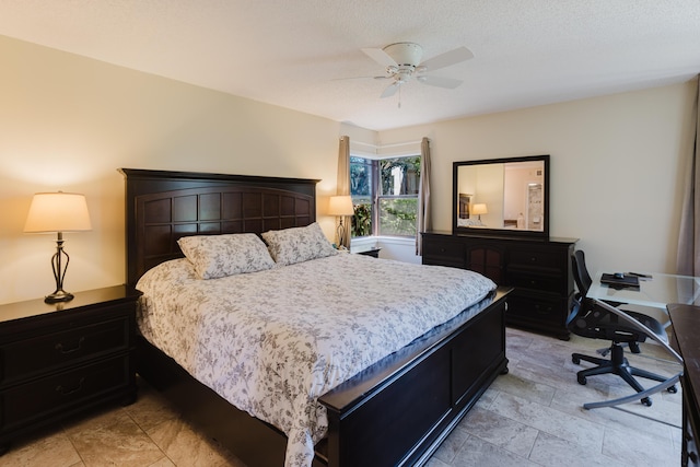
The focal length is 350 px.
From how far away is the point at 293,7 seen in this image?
205 cm

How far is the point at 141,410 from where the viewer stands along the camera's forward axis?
2.43 m

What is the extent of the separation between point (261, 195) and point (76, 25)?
200 centimetres

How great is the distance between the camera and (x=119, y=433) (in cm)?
219

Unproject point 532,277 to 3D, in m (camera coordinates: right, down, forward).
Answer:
(2.05, 0.49, 3.89)

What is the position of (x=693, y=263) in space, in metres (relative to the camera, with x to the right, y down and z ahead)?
(3.25, 0.28, 3.27)

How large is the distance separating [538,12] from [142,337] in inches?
138

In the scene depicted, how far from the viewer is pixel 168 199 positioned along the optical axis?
3.12 meters

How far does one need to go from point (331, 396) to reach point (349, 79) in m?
2.78

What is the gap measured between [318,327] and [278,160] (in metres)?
2.96

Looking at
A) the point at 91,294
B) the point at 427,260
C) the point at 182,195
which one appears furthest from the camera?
the point at 427,260

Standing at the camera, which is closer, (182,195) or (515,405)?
(515,405)

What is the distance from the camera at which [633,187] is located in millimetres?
3650

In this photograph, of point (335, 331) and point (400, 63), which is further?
point (400, 63)

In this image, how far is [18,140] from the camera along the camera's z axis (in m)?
2.47

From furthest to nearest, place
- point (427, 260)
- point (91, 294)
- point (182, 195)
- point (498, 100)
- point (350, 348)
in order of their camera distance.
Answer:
point (427, 260), point (498, 100), point (182, 195), point (91, 294), point (350, 348)

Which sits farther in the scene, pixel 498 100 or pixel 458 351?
pixel 498 100

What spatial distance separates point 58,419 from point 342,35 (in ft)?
10.2

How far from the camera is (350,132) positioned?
202 inches

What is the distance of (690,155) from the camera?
10.9ft

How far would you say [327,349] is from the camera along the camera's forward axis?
1.48 meters

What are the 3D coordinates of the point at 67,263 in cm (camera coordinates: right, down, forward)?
(-208, 22, 255)

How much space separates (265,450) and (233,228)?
2374mm
